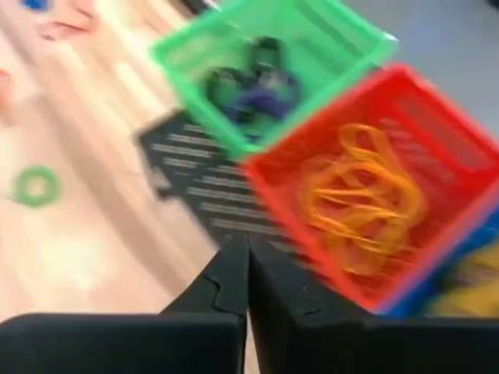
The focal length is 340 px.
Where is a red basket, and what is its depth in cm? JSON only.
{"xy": [463, 169], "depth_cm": 24.5}
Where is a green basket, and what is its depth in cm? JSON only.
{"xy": [336, 46], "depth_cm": 28.5}
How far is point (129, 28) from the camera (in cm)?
50.4
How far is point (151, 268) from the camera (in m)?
0.373
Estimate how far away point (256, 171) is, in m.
0.217
